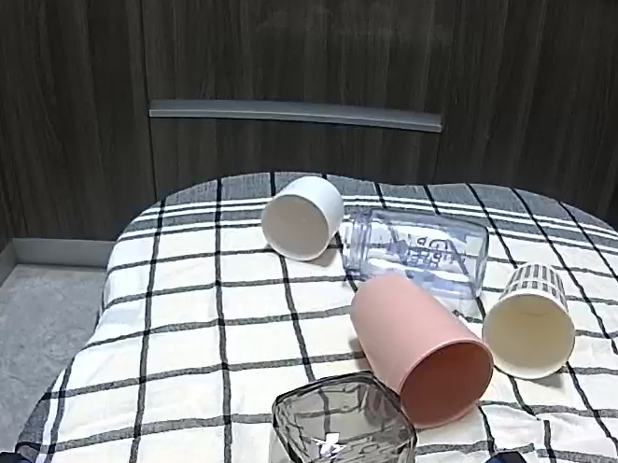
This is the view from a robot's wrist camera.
Starting at the white cup at pixel (x=303, y=218) in the picture, which horizontal direction leads away from the pink cup at pixel (x=417, y=351), right or left? -> left
Suppose the white cup at pixel (x=303, y=218) gets carried past the pink cup at pixel (x=417, y=351) to its far side. Would it go left or right across the image? -> right
If they were matching objects, which would take up fewer pixels in this wrist-camera shot, the white cup at pixel (x=303, y=218) or the pink cup at pixel (x=417, y=351)? -> the white cup
